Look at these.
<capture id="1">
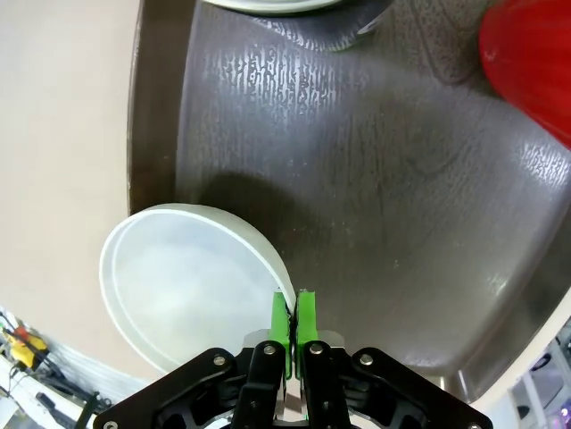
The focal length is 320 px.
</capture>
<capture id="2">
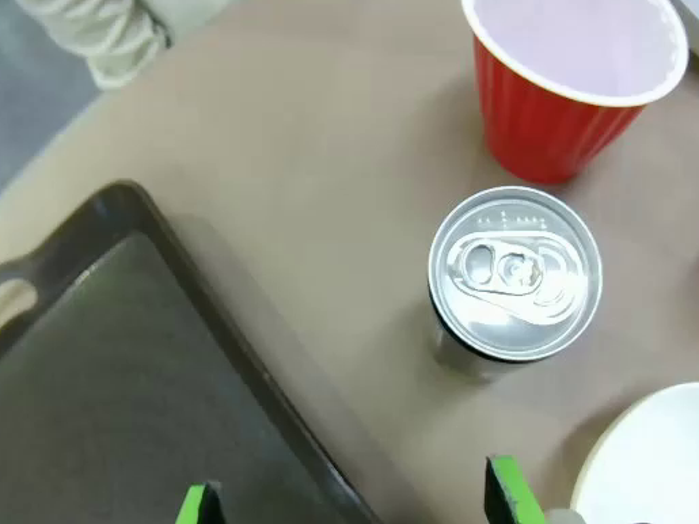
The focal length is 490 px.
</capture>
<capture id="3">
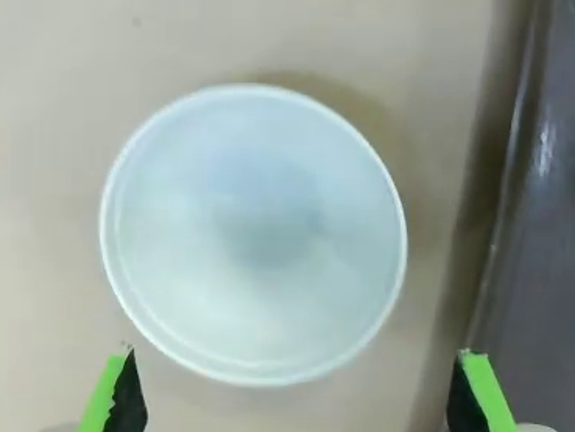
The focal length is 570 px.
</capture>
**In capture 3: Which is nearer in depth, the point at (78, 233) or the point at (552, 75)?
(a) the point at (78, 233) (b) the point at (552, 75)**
b

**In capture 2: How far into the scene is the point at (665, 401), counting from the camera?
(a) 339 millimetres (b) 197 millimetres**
b

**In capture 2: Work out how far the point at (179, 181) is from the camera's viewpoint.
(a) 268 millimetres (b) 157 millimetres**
a

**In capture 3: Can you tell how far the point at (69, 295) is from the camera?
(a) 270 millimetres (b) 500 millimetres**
a

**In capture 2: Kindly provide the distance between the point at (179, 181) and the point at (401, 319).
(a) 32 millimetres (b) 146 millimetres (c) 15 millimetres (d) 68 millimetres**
b

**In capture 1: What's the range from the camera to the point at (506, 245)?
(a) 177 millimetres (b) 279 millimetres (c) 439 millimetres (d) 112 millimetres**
a

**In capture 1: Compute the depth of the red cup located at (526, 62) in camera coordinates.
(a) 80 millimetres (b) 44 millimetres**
a

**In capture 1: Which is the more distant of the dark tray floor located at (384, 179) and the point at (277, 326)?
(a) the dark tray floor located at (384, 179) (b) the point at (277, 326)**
a

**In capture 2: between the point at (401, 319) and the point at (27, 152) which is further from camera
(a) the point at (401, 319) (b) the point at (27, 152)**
b

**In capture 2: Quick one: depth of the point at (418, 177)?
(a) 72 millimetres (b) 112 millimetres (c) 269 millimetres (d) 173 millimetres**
c

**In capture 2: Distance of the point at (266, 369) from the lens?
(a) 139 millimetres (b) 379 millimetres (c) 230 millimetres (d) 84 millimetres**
c

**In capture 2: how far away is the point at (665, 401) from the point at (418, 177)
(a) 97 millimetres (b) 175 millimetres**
b

